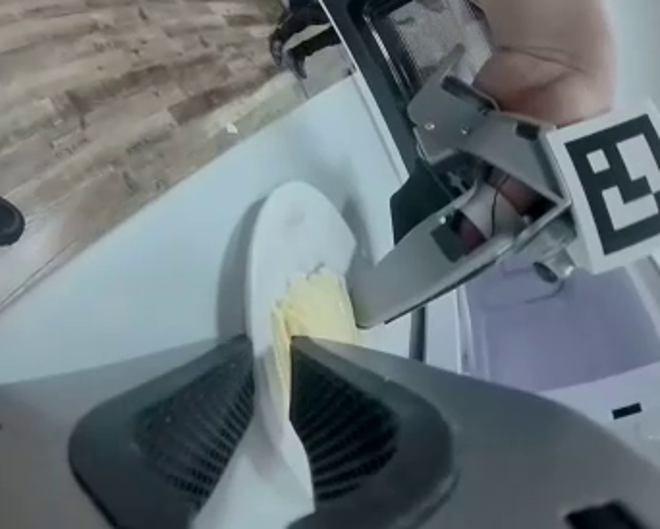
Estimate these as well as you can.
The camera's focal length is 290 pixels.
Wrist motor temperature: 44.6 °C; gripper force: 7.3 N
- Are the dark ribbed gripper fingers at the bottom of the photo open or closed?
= Nearly closed, gripping something
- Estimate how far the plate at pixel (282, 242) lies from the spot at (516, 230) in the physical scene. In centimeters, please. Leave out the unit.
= 11.4
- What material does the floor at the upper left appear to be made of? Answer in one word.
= Wood
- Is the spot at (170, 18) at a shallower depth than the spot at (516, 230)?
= no
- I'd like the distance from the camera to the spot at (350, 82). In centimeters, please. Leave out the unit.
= 35.7
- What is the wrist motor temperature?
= 44.6 °C
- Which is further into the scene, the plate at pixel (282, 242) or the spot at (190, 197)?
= plate at pixel (282, 242)
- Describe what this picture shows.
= A gripper with dark ribbed fingers holds a white plate-like object with something pale yellow on it over a white surface, while a hand holds a metal device with a black-and-white square marker nearby.
